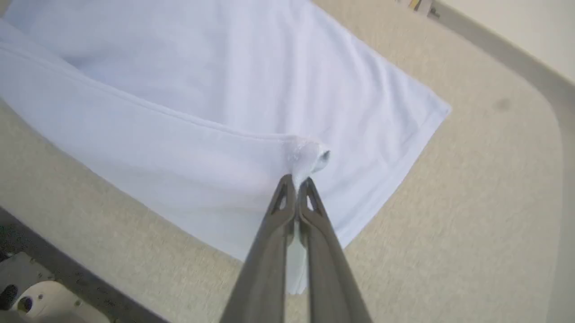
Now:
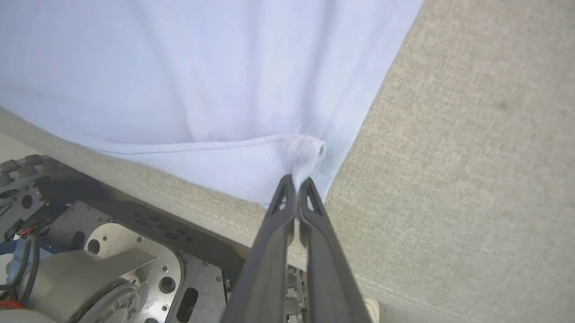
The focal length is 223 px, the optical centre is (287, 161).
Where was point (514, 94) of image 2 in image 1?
[399, 231]
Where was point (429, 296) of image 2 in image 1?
out of view
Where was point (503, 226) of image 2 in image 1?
out of view
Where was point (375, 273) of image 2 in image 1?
out of view
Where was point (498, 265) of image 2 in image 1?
out of view
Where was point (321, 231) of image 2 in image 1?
on the gripper
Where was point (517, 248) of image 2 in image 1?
out of view
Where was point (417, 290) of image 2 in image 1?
out of view
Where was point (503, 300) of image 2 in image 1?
out of view
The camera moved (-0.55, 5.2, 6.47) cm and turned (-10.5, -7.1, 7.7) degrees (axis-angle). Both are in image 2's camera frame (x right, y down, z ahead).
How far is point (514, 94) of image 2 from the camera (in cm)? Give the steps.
Match in image 1: (399, 231)
Lens distortion: too large to triangulate
Depth by eye ≈ 12.9 cm
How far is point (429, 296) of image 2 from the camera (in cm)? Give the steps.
Match in image 1: out of view, so can't triangulate
Depth by eye ≈ 13.1 cm
